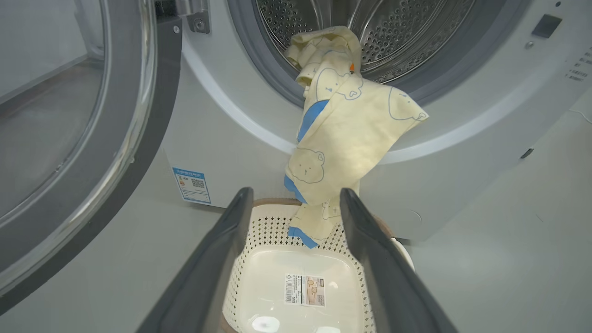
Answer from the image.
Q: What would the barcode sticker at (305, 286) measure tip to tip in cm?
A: 8.0 centimeters.
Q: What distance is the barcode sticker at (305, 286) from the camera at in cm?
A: 44.8 centimeters.
